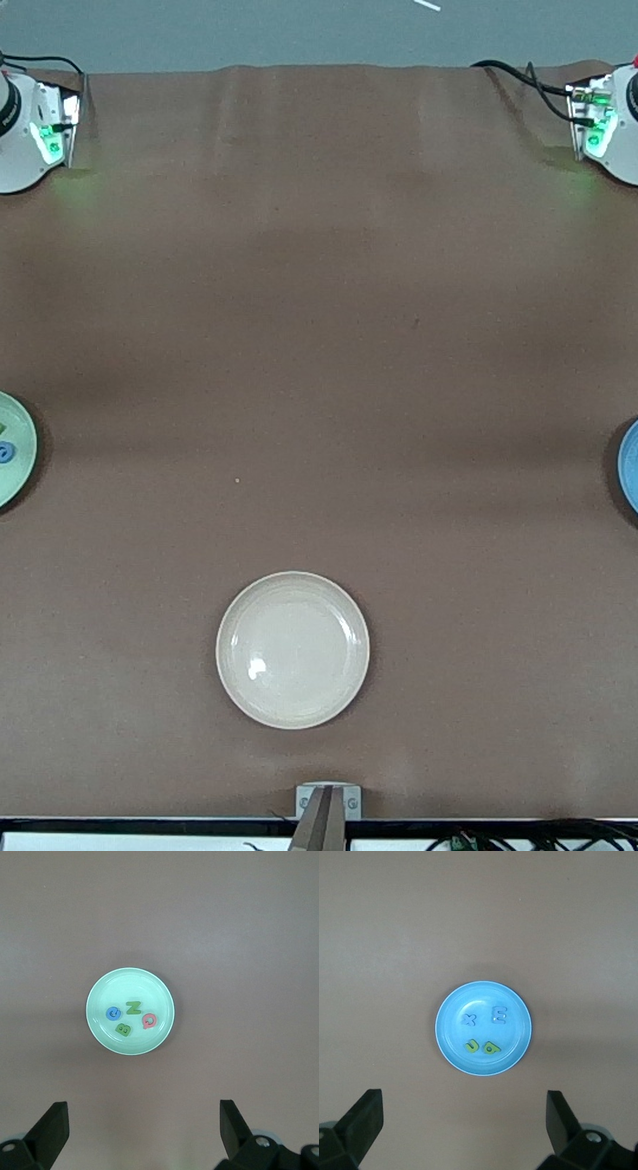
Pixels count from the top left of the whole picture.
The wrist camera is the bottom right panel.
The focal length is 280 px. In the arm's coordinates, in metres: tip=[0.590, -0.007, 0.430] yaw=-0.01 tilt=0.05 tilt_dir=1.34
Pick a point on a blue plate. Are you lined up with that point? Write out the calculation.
Blue plate: pixel (484, 990)
Spot straight below the gripper: (475, 1023)
Offset right in the picture ~ 0.020 m
Offset up in the picture ~ 0.069 m
Picture right, in the arm's axes = (cos(yaw), sin(yaw)) = (cos(-0.01), sin(-0.01)) = (1.000, -0.010)
Picture up, in the arm's axes = (-sin(yaw), cos(yaw)) = (0.010, 1.000)
Move = offset right * picture right + offset up * picture up = 0.020 * (1.000, -0.010) + 0.069 * (0.010, 1.000) = (0.021, 0.069) m
Goal = tip + move = (0.590, -0.007) + (0.021, 0.069) = (0.611, 0.062) m
Distance to move = sqrt(0.021**2 + 0.069**2) = 0.072 m
Lined up (within 0.02 m)? 0.072 >= 0.02, so no
